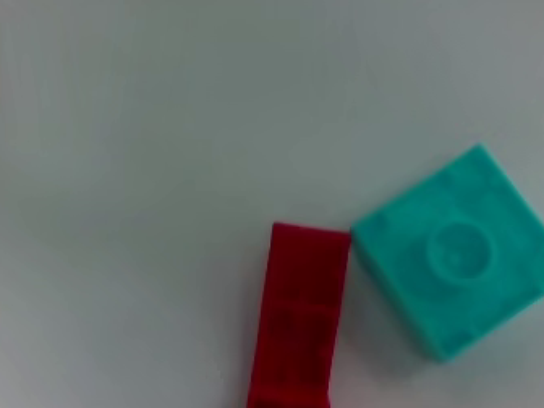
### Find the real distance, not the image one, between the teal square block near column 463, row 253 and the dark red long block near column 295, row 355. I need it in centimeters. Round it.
4

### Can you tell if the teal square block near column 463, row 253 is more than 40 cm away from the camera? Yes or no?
No

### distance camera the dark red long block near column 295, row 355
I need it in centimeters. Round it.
19

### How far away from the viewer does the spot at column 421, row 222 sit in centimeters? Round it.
20

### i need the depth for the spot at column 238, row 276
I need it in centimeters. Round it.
21

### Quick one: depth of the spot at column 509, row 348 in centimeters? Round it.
20

